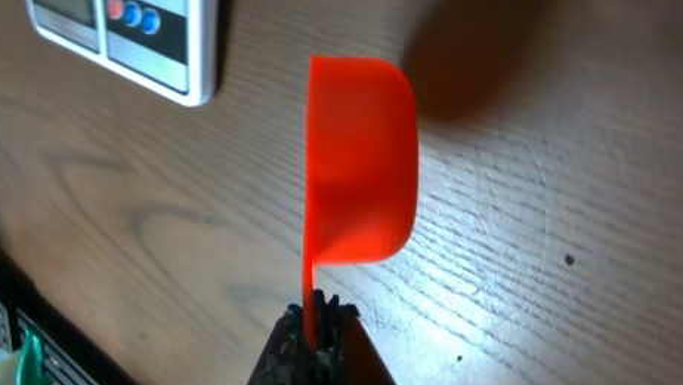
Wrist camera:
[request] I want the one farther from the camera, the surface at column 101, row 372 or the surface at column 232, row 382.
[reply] surface at column 101, row 372
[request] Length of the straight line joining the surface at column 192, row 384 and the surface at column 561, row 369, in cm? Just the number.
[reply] 25.4
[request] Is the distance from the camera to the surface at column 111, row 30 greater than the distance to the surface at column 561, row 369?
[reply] yes
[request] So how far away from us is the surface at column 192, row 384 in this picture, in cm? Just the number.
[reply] 34.5
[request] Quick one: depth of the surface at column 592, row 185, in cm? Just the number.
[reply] 17.1
